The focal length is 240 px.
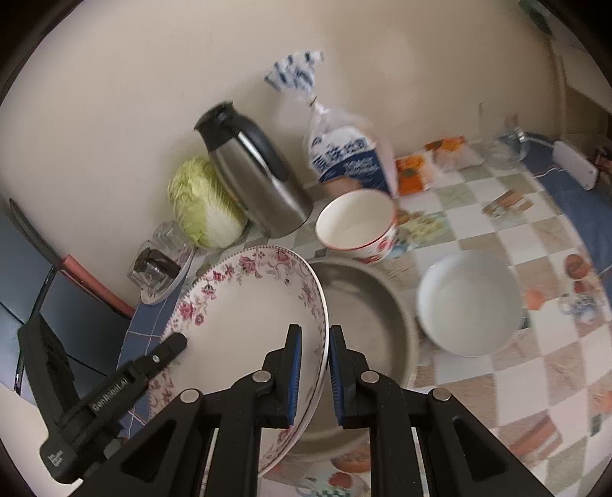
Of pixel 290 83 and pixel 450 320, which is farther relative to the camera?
pixel 290 83

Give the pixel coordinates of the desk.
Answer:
[536, 237]

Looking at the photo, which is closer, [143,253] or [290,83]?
[290,83]

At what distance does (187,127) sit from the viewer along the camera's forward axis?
1.389 feet

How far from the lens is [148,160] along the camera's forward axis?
0.486m

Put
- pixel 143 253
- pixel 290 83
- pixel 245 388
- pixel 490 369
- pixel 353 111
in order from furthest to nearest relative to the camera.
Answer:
pixel 143 253
pixel 353 111
pixel 290 83
pixel 490 369
pixel 245 388

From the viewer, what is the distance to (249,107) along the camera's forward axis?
0.394 metres

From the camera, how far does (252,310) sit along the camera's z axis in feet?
0.637

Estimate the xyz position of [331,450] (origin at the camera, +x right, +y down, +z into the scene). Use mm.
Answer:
(18, 154, 156)

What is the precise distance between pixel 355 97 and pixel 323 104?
65 mm

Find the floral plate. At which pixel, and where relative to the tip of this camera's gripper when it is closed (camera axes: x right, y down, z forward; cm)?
(245,306), offset (-5.9, -0.4, 7.2)

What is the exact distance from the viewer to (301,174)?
522 millimetres

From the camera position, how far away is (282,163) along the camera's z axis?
329 mm

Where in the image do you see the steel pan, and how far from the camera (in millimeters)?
(367,306), 257 millimeters

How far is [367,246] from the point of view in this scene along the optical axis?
0.271m

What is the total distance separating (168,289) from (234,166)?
38.5 cm

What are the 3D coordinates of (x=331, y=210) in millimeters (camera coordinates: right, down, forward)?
(32, -88, 344)

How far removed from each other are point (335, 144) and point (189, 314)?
0.302m

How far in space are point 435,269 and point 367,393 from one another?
192mm

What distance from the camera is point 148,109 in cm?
36.7
